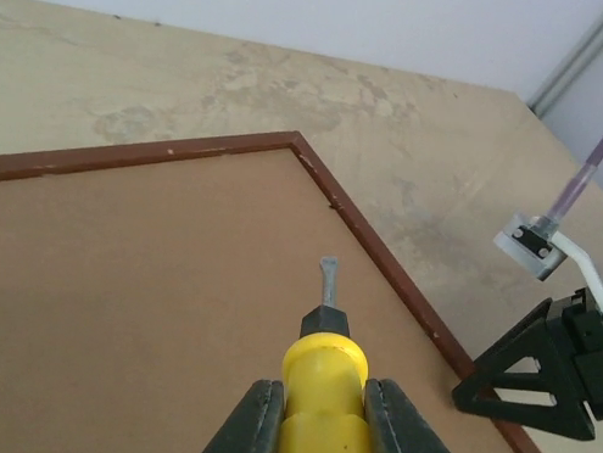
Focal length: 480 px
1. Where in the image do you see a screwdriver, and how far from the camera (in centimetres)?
column 324, row 373, 9 centimetres
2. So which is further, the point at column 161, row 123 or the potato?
No potato in view, so I can't say.
